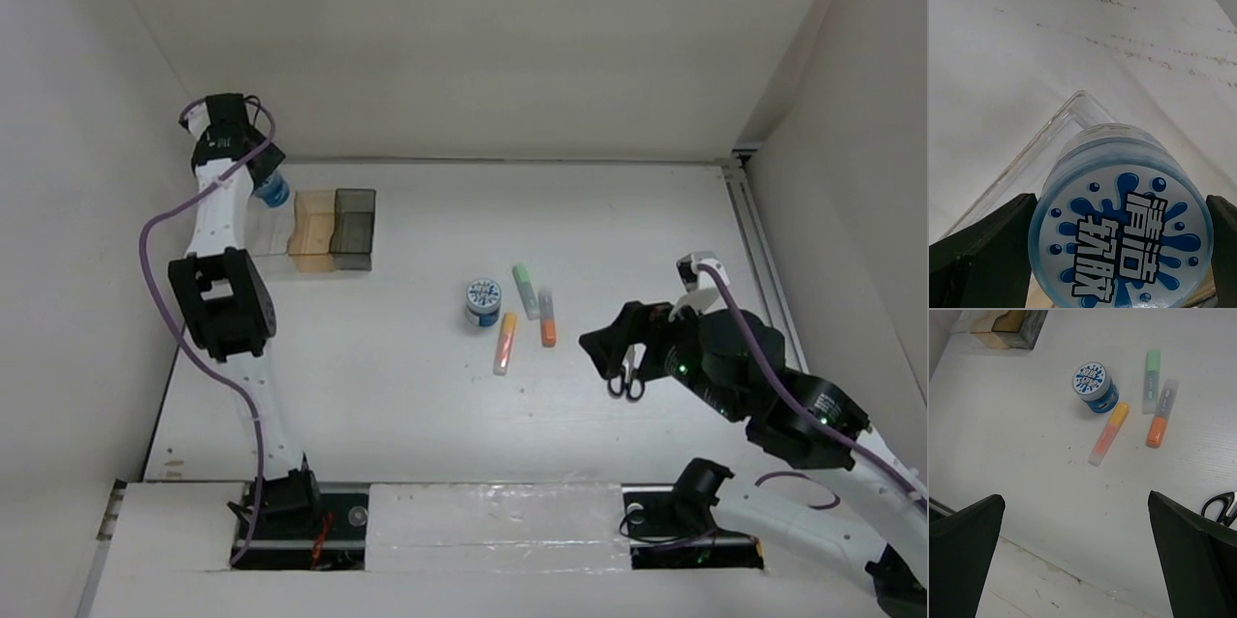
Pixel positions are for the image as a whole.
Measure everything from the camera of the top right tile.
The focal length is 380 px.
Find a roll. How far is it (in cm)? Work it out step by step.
Pixel: (1120, 248)
Endpoints: (1044, 293), (1183, 171)
Apparent size = sqrt((1183 - 1044)^2 + (293 - 171)^2) = 185 px
Actual size: about 6.1 cm
Depth = focal length * actual size / apparent size = 380 * 6.1 / 185 = 12.5 cm
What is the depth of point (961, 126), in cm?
25.5
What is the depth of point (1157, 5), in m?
0.29
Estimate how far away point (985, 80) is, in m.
0.26
